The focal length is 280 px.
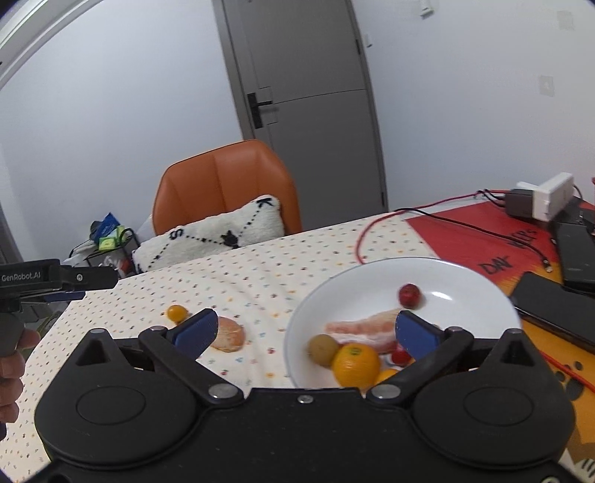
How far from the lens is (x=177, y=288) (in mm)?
422

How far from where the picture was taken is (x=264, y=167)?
85.1 centimetres

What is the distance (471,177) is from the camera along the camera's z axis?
89.6 centimetres

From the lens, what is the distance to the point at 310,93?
1.576 m

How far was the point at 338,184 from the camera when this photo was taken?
1867 millimetres

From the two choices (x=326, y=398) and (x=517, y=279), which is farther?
(x=517, y=279)

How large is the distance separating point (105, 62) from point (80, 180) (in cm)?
92.3

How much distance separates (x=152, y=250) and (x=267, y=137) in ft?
3.895

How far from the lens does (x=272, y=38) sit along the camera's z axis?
1.381 metres

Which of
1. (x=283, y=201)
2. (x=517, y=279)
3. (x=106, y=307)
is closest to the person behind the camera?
(x=517, y=279)

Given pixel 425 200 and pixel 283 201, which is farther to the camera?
pixel 425 200

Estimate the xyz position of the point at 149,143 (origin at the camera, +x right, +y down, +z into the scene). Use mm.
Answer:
(-1066, -689, 1582)

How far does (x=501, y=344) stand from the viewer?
68 millimetres

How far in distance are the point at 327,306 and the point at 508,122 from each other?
79.5 cm

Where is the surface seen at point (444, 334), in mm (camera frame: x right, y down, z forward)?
(50, 32, 87)

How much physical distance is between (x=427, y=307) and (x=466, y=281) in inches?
1.90

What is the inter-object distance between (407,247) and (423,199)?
44.42 inches

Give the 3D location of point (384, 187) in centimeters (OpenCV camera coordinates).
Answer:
(56.8, -41.3, 191.7)

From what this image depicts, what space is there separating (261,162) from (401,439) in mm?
881

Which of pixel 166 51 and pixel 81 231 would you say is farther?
pixel 81 231

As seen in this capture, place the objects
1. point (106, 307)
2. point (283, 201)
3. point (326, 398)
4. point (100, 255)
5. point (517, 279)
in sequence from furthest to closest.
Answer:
1. point (100, 255)
2. point (283, 201)
3. point (106, 307)
4. point (517, 279)
5. point (326, 398)

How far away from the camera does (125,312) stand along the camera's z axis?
38.1 cm

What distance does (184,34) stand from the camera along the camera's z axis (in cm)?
128.6
